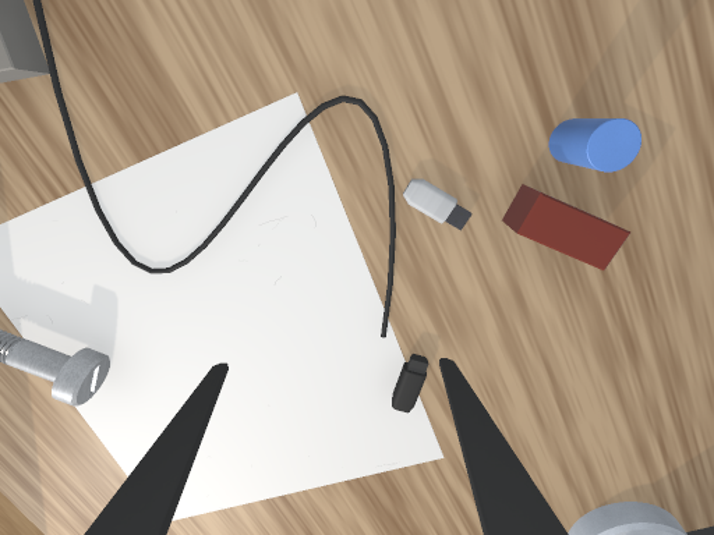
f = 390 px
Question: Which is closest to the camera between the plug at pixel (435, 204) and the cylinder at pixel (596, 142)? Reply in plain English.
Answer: The cylinder is the nearer one.

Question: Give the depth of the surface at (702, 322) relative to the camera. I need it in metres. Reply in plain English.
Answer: Roughly 0.253m.

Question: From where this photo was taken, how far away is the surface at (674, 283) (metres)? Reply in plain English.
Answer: About 0.245m from the camera.

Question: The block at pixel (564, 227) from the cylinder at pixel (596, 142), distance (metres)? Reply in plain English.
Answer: My estimate is 0.046m.

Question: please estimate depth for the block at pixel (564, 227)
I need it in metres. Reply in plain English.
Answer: The depth is 0.206m.

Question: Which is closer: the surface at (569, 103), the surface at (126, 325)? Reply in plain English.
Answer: the surface at (569, 103)

